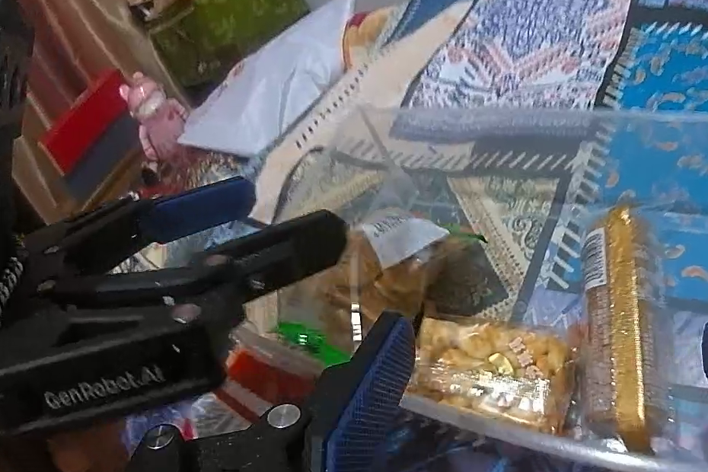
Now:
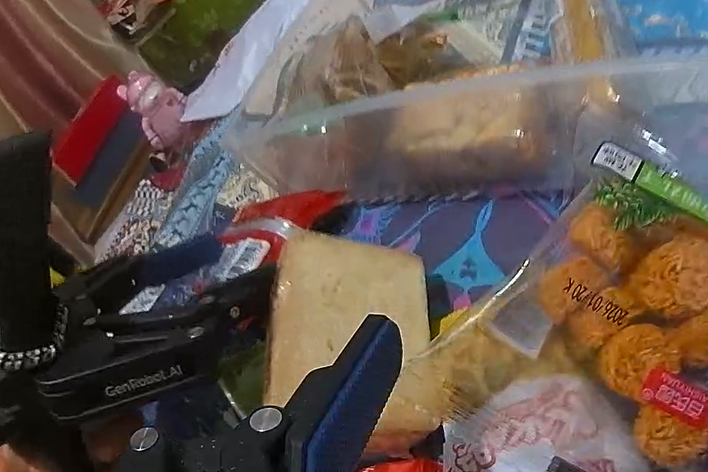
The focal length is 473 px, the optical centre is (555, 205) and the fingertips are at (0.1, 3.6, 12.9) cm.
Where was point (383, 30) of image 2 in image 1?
[395, 253]
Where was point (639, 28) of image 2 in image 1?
[676, 279]
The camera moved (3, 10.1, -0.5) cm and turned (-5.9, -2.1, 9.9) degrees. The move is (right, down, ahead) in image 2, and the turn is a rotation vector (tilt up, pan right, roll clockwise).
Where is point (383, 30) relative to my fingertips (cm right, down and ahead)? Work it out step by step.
In image 1: (395, 253)
Lens distortion: too large to triangulate
Depth by eye ≈ 21.4 cm
Right of the camera ≈ -8.6 cm
Down from the camera ≈ -8.7 cm
Offset = (right, down, depth) − fingertips = (-8.6, -8.7, 21.4) − (0.1, 3.6, 12.9) = (-8.7, -12.3, 8.5) cm
Between the fingers? no
